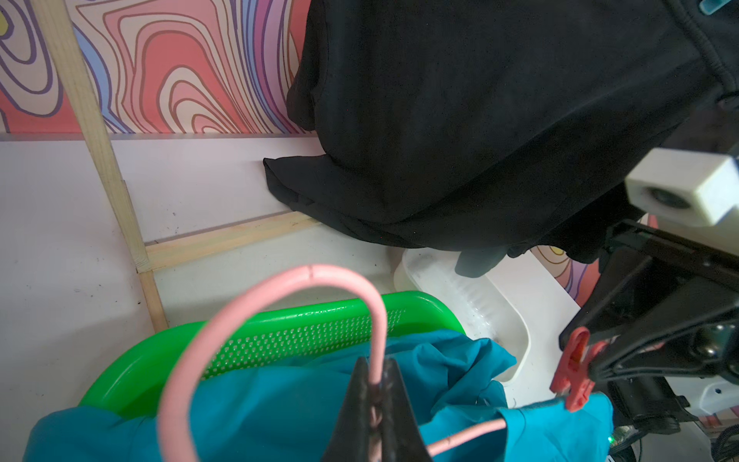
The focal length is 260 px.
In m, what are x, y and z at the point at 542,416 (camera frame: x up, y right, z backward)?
(-0.119, 0.115, -0.172)

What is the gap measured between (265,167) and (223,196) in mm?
86

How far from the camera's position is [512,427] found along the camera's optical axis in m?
0.16

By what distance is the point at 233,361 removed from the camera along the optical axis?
0.27 metres

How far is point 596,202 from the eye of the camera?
304 millimetres

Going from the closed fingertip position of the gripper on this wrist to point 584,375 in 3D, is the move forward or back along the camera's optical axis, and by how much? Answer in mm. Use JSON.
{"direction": "forward", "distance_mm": 74}

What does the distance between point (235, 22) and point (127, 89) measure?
200 millimetres

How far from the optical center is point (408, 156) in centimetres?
36.1

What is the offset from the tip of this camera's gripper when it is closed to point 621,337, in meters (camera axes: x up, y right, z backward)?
(-0.015, 0.158, -0.067)

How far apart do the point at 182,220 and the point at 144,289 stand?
119mm

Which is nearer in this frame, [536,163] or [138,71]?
[536,163]

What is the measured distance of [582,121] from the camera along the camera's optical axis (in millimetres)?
275

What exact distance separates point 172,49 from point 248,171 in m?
0.20

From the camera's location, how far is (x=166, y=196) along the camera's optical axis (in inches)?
15.65

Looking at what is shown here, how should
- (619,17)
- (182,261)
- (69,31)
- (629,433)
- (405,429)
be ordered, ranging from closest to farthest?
(405,429) < (69,31) < (619,17) < (182,261) < (629,433)

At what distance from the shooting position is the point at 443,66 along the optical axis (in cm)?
29.2

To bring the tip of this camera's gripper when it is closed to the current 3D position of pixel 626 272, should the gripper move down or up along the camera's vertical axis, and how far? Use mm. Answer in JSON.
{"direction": "up", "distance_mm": 21}

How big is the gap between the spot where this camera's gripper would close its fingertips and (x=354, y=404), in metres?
0.03

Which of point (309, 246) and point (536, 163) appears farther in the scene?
point (309, 246)

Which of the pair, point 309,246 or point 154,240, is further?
point 309,246

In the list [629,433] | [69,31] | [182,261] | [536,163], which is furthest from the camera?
[629,433]

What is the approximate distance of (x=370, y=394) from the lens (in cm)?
7.6

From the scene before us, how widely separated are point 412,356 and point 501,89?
296mm

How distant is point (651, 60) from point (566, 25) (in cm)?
7.9

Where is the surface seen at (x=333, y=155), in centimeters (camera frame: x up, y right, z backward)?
(12.0, -6.6, -46.2)

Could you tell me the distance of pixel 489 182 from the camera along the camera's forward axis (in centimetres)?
34.0

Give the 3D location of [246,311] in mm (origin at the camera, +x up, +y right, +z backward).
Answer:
(-18, -29, -60)
